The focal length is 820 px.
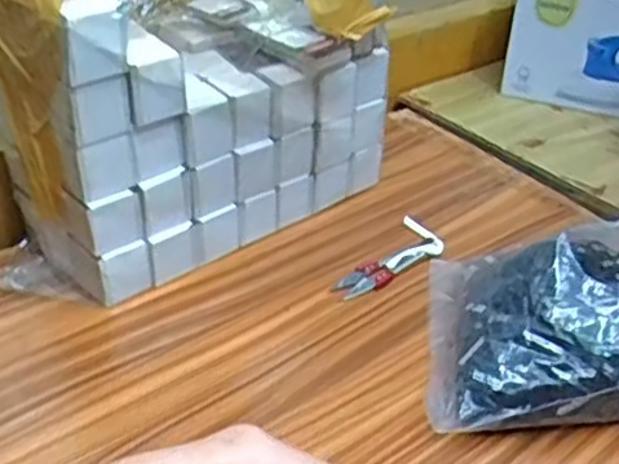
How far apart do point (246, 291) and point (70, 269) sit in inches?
5.03

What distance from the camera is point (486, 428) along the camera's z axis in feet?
1.645

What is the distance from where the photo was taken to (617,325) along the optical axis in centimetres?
49.5

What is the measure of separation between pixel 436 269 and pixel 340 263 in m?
0.077

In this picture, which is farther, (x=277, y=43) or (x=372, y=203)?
(x=372, y=203)

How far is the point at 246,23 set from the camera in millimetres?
659

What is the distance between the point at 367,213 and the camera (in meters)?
0.719

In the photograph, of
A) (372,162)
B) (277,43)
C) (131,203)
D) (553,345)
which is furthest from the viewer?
(372,162)

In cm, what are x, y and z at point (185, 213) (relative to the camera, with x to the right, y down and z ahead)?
(-9.0, -1.3, 61.5)

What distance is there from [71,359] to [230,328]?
0.107 metres

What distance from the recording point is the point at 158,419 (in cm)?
52.1

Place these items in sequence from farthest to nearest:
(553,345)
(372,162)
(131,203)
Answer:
1. (372,162)
2. (131,203)
3. (553,345)

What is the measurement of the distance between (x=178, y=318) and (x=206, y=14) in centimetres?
23.6

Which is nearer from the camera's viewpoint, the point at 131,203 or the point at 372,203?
the point at 131,203

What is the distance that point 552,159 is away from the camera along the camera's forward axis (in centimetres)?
79.0

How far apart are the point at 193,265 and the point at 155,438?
0.167m

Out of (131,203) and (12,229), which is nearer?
(131,203)

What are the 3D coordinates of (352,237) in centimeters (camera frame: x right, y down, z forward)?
(3.6, 0.4, 69.3)

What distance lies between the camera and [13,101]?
0.572 meters

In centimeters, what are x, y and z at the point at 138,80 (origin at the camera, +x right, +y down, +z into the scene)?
(-10.7, -9.6, 53.7)

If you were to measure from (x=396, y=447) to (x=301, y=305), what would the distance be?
0.150m

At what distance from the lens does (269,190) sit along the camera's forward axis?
0.662 meters

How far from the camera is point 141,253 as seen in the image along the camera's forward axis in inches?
23.66
